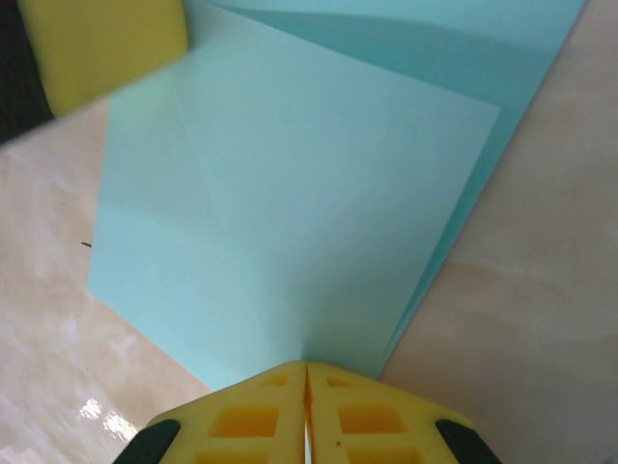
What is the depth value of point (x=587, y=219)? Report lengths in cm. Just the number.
6.2

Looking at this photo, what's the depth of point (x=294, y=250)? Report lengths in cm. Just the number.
8.8

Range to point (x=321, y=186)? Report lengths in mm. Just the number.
81

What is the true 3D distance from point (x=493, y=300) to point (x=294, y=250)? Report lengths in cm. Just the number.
4.3

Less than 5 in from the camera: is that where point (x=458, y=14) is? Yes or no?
Yes.

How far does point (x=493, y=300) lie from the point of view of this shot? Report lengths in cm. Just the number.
7.1

